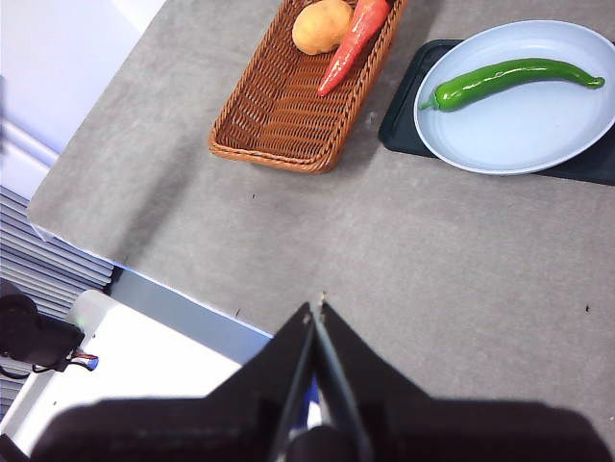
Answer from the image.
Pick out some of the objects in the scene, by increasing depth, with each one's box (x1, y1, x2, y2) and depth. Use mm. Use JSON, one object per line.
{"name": "green chili pepper", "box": [419, 58, 604, 112], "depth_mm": 461}
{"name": "black tray", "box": [379, 39, 615, 186], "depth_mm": 507}
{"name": "red chili pepper", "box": [317, 0, 390, 96], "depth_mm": 528}
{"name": "yellow potato", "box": [292, 0, 353, 55], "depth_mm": 560}
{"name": "brown wicker basket", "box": [209, 0, 407, 173], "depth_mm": 603}

